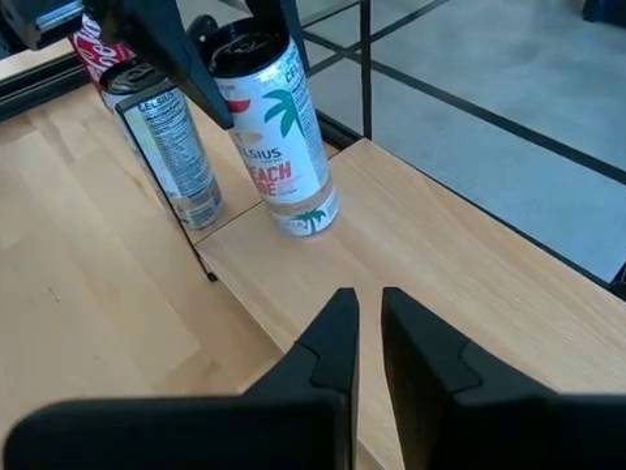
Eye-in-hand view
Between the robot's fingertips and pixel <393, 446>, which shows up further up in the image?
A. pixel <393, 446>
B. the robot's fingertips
B. the robot's fingertips
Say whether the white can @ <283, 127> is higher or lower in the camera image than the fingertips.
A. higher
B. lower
A. higher
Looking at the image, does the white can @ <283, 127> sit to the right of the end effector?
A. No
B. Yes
A. No
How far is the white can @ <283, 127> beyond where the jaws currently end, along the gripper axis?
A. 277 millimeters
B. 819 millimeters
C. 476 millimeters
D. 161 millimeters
D. 161 millimeters
